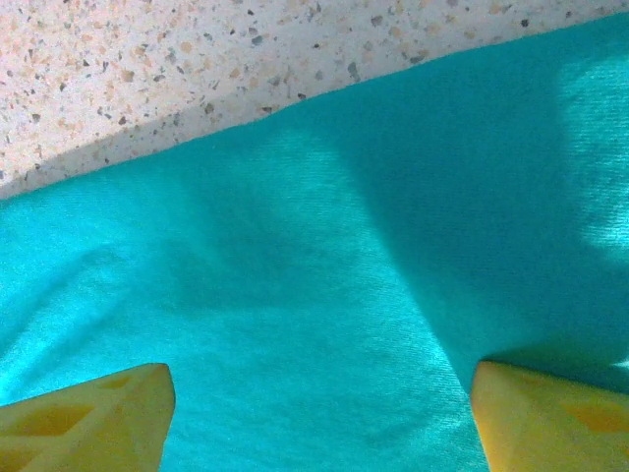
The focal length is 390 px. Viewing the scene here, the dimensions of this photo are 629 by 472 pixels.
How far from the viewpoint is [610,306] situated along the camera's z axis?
7.7cm

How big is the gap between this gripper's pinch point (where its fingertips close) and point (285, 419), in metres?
0.028

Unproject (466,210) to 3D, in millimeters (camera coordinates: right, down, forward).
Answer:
(33, -6, 84)

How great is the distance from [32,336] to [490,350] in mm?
150

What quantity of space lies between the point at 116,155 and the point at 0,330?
82mm

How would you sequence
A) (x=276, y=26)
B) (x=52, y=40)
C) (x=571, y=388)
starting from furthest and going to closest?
(x=52, y=40), (x=276, y=26), (x=571, y=388)

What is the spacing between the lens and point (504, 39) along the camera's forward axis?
81 mm

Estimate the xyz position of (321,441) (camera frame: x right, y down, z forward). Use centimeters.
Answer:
(0.2, 5.8, 11.0)

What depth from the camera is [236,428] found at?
0.388 feet

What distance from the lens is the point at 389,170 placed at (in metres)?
0.087

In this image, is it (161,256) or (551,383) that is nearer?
(551,383)

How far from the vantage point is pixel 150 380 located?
0.083 m

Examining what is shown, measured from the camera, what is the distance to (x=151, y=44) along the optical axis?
0.356ft

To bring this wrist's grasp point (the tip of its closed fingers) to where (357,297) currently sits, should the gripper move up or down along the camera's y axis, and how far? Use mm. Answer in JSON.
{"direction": "up", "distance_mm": 20}

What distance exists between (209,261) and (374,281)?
47 millimetres

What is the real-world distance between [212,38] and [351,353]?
9.2 cm

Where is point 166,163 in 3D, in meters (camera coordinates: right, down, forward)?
(-0.041, -0.021, 0.104)

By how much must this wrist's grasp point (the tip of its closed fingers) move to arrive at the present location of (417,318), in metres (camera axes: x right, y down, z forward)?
(0.023, -0.015, 0.001)

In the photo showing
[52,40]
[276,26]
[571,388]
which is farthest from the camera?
[52,40]

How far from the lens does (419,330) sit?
0.095m

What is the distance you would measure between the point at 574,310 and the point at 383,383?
4.8 cm

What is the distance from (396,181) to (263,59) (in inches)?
1.87

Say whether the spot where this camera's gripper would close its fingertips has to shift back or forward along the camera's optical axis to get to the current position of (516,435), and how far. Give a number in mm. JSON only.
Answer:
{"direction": "back", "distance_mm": 19}

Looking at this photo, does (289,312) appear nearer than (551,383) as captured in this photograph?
No

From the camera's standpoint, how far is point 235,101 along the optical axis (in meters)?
0.103

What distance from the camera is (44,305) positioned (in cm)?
13.2
